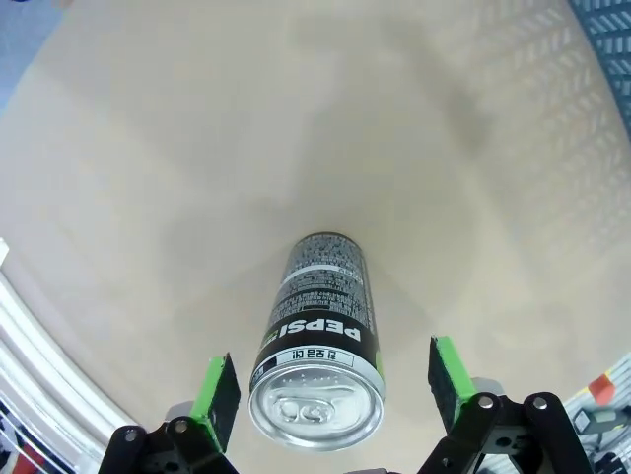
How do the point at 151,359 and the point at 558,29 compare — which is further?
the point at 151,359

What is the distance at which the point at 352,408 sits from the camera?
0.415 ft

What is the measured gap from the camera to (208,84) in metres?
0.208

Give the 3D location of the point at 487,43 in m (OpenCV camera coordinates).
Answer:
(0.108, -0.139, 0.188)

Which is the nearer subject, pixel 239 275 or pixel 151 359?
pixel 239 275

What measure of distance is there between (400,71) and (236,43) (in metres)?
0.107

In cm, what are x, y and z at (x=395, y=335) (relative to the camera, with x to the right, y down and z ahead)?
(5.9, 6.4, 27.8)

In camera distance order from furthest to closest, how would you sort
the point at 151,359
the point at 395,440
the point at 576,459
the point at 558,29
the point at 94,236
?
1. the point at 395,440
2. the point at 151,359
3. the point at 94,236
4. the point at 558,29
5. the point at 576,459

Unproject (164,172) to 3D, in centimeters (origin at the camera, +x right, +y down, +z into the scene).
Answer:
(-11.3, -5.9, 23.2)

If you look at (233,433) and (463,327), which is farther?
(233,433)

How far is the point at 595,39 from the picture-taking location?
0.558ft

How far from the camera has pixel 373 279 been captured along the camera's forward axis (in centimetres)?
25.9

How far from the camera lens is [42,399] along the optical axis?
0.348 meters

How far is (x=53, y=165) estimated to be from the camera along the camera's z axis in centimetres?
23.0

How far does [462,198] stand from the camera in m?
0.232

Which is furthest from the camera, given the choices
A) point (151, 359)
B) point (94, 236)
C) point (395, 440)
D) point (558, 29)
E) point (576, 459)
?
point (395, 440)

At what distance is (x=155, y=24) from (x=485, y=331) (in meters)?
0.346

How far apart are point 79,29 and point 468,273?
0.357m

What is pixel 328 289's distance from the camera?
0.528 feet

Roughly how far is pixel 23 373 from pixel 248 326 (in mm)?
353

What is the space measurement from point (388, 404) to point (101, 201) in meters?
0.306

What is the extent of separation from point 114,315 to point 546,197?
0.374m

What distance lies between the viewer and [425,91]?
0.204 metres
